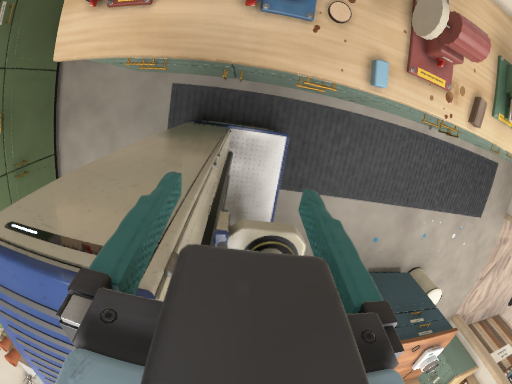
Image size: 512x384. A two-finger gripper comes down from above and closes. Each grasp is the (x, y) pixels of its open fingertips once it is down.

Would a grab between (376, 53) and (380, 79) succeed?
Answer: No

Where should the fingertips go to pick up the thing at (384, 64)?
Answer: [[367, 61], [389, 70]]

